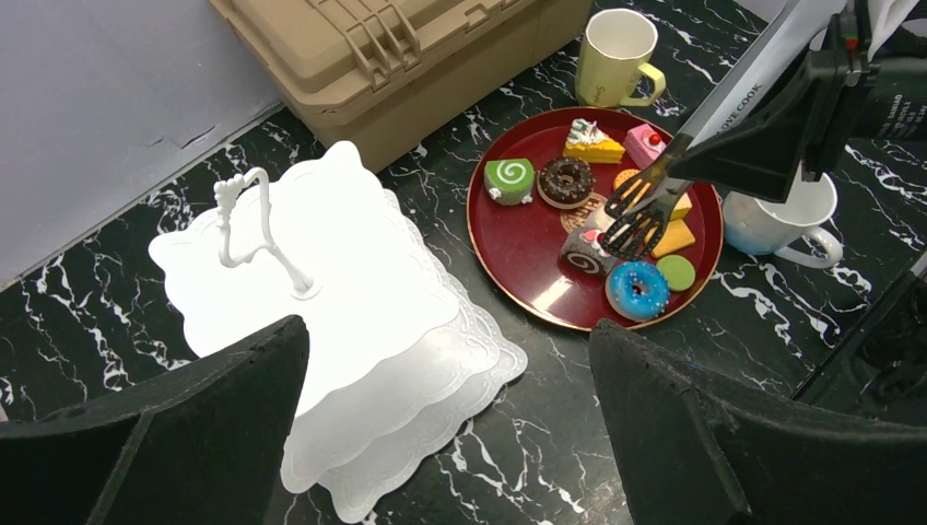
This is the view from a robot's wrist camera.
Were the cream-yellow mug at pixel x=619, y=43 exchanged with an item placed at the very middle of the picture, in which direction, right or left, would the cream-yellow mug at pixel x=619, y=43 be carried? Left
Should I advise someone starting from the white mug at pixel x=764, y=224 to search to the right in the image for the cream-yellow mug at pixel x=619, y=43? No
Moving the white mug at pixel x=764, y=224 the greatest distance sideways to touch a side border, which border, right or left, would it touch? Left
Which side of the blue donut at pixel x=635, y=284 do I nudge, left or right, so it ends up closer to the middle of the image? Right
